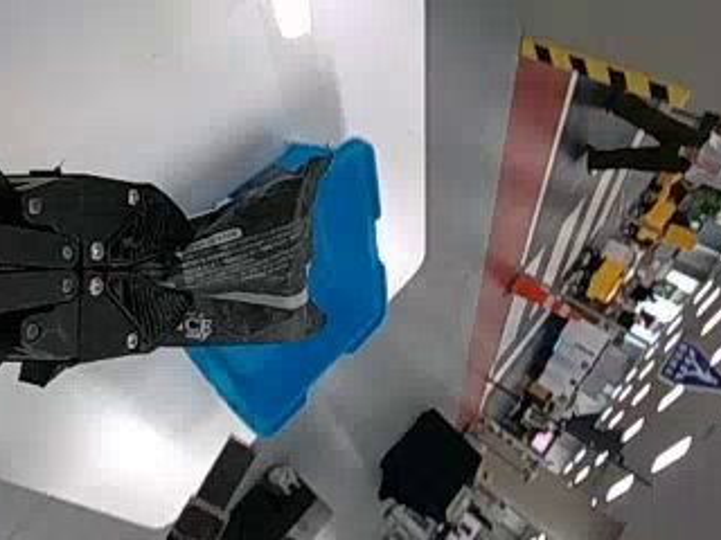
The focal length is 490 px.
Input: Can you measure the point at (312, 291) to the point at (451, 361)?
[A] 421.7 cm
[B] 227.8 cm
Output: A
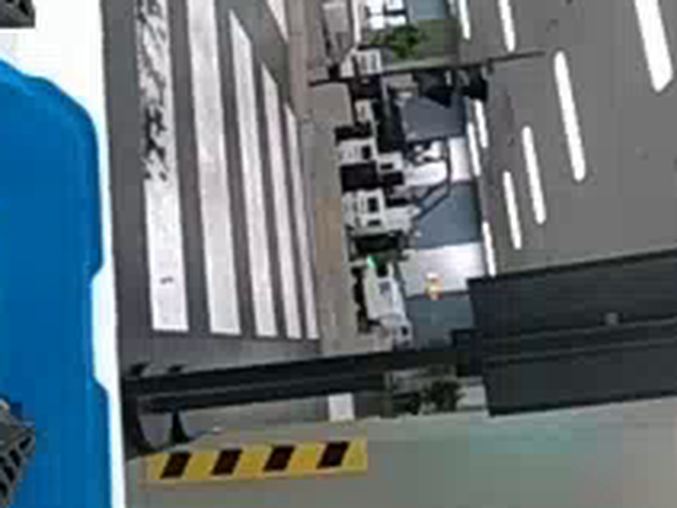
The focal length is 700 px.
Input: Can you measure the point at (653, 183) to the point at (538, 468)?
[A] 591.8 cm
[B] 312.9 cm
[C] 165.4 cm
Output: B
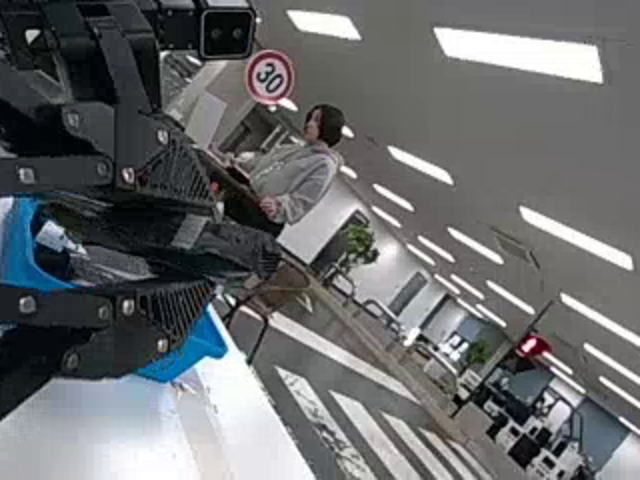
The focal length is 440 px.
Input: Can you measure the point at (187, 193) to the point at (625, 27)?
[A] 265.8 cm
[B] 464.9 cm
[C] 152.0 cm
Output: A
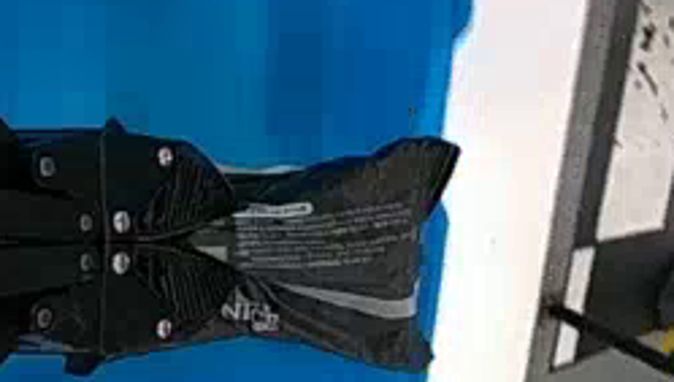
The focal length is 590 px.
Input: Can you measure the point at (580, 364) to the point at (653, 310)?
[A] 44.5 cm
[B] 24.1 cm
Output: A
